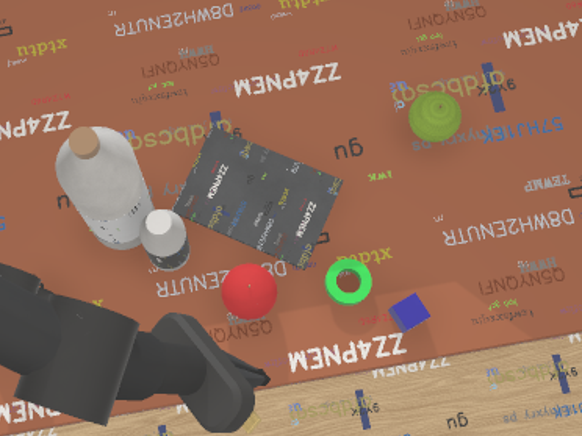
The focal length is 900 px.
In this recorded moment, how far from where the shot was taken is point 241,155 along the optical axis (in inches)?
47.52

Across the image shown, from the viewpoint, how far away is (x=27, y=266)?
1.163m

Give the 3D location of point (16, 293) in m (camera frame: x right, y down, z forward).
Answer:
(-0.190, 0.052, 0.610)

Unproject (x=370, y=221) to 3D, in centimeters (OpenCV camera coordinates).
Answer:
(10.2, 0.4, 120.3)

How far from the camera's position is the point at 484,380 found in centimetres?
185.2

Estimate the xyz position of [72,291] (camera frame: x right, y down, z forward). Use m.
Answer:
(-0.286, 0.097, 1.159)

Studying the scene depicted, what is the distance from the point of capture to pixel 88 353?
614 mm

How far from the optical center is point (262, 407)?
181.4 centimetres

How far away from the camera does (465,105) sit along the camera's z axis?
1.251 m

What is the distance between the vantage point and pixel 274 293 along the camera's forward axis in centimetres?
112.4

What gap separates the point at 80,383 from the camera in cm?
60.9

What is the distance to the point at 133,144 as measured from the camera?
3.981 ft
